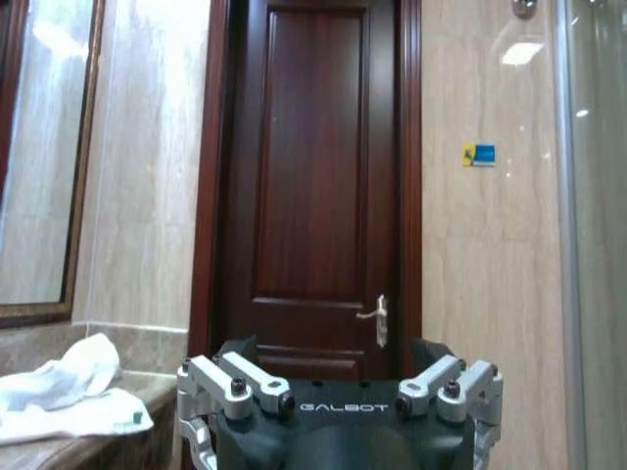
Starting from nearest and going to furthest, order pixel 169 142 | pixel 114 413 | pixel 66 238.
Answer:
pixel 114 413 → pixel 66 238 → pixel 169 142

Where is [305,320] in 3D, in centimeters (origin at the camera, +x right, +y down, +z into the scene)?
(-4.8, 23.4, 120.6)

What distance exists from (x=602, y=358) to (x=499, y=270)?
36.6cm

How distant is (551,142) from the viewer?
1.160m

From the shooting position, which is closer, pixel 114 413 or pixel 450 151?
pixel 114 413

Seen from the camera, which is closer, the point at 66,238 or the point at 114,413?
the point at 114,413

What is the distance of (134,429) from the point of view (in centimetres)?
77.0

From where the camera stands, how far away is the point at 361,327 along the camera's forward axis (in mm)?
1194

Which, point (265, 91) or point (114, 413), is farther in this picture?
point (265, 91)

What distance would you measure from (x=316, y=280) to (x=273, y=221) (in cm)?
24.0

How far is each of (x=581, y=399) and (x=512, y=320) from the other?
0.257 metres

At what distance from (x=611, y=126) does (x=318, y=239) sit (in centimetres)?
104.3

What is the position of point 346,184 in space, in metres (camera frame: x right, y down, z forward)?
(0.112, -0.158, 1.257)

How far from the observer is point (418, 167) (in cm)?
114.4

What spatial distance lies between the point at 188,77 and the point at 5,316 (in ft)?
2.620

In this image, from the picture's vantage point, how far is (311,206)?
1.252 m

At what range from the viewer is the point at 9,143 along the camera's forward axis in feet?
3.918

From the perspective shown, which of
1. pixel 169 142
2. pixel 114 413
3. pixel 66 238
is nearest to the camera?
pixel 114 413

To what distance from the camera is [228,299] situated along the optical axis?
4.003 ft

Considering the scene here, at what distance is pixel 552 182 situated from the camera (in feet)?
3.754

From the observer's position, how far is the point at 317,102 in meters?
1.296

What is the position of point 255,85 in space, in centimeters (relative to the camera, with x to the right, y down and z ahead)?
(-25.7, -46.8, 130.6)

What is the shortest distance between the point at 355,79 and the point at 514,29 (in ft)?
2.021
